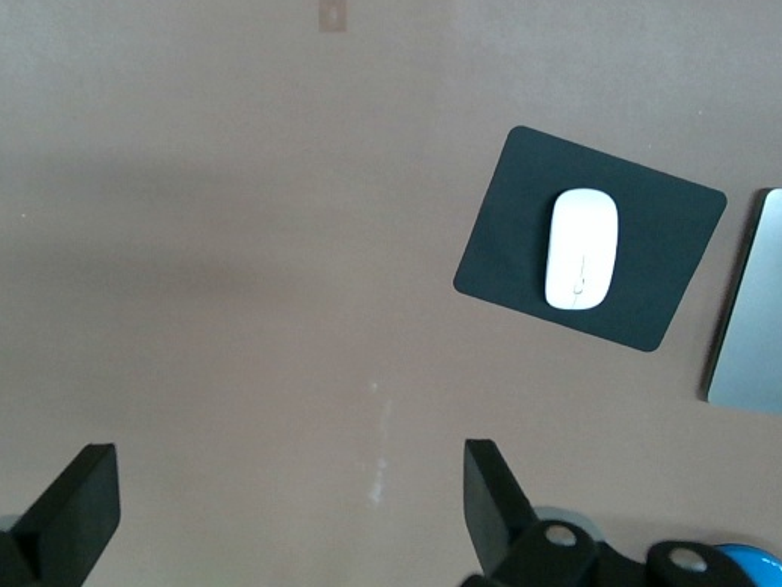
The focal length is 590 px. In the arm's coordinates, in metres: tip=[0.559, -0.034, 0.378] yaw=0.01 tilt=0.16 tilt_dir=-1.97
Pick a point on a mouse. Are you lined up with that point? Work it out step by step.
Mouse: at (583, 248)
Where the gripper would land: (345, 202)
Gap right in the image ≈ 0.209 m
Gap up in the image ≈ -0.037 m
Image right, in the arm's axes = (cos(yaw), sin(yaw)) = (cos(0.01), sin(0.01)) = (1.000, 0.010)
Image up, in the arm's axes = (-sin(yaw), cos(yaw)) = (-0.010, 1.000)
Move = gap right · image right + gap up · image up = 0.209 · (1.000, 0.010) + (-0.037) · (-0.010, 1.000) = (0.209, -0.035) m
Goal = tip + move = (0.559, -0.034) + (0.209, -0.035) = (0.768, -0.069) m
Distance to move = √(0.209² + (-0.035)²) = 0.212 m
Lined up (within 0.02 m)? 0.212 ≥ 0.02, so no
